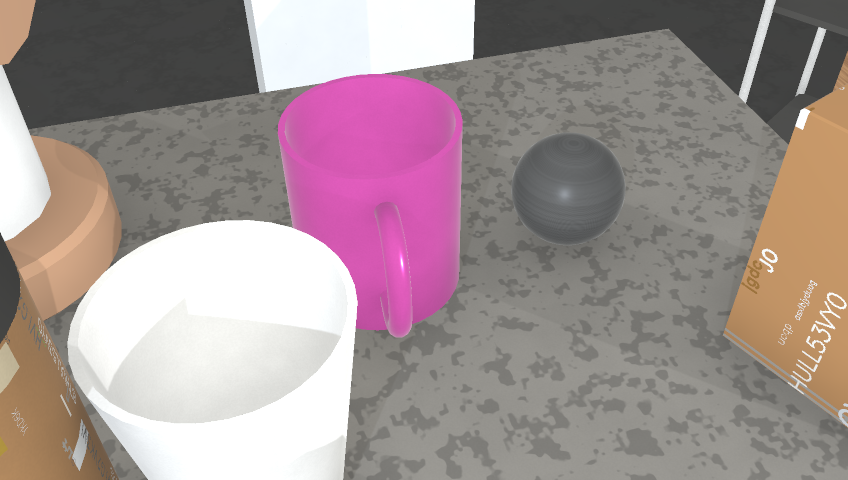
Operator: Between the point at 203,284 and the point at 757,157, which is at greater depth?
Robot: the point at 757,157
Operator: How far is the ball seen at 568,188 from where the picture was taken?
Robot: 39.7 centimetres
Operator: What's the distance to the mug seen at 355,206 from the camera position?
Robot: 34.3 centimetres
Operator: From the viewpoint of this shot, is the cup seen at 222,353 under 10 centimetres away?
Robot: nope
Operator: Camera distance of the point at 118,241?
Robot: 43.4 centimetres
